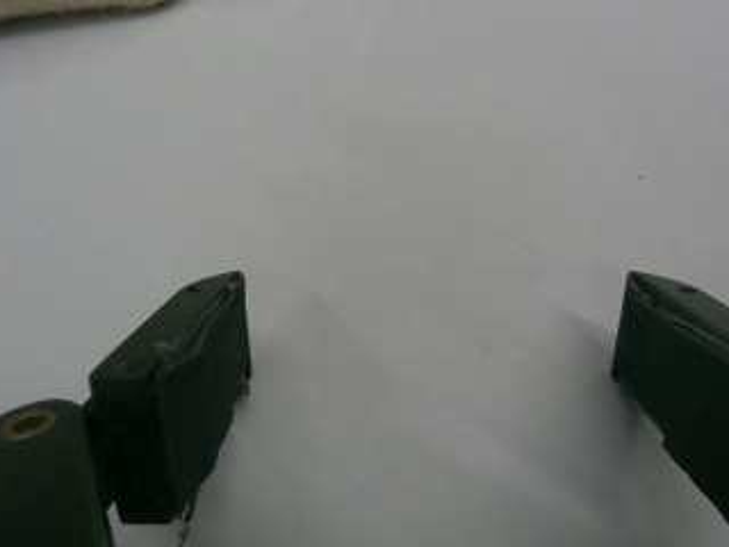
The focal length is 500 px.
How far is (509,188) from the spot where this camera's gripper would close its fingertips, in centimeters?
4.2

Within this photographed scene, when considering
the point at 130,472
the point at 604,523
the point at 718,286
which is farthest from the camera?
the point at 718,286

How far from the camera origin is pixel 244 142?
0.143 m

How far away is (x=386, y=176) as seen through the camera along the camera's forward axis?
134 millimetres

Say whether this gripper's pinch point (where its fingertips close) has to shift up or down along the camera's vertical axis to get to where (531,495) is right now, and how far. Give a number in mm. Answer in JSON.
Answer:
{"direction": "down", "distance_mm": 37}

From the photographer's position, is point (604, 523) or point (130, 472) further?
point (604, 523)

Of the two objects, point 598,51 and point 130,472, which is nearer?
point 130,472

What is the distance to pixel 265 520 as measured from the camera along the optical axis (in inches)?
3.80

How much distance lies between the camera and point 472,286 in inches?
4.63

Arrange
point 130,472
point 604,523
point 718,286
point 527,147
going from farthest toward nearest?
point 527,147 → point 718,286 → point 604,523 → point 130,472

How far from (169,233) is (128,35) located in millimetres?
84

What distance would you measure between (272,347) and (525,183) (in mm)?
78

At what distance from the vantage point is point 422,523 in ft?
0.310

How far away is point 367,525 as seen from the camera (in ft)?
0.311

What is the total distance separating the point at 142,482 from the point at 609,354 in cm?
9.4

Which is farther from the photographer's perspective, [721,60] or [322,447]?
[721,60]

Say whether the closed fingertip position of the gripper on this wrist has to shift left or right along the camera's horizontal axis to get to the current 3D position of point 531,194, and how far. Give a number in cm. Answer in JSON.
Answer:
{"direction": "right", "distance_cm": 3.0}

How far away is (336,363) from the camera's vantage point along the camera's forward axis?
0.110 meters

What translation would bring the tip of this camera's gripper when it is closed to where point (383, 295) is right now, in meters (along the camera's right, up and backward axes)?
(-0.010, 0.001, -0.006)

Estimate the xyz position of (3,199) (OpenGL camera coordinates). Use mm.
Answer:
(-96, 20, -136)

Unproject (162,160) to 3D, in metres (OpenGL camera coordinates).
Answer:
(-0.056, 0.031, -0.141)

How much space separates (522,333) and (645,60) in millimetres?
106

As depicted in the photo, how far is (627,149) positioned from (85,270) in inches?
5.78

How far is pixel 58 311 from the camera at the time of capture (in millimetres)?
120

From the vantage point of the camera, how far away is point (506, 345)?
0.110 metres

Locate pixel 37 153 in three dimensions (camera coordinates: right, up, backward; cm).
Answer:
(-9.2, 3.4, -14.4)

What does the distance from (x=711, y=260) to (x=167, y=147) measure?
0.147 metres
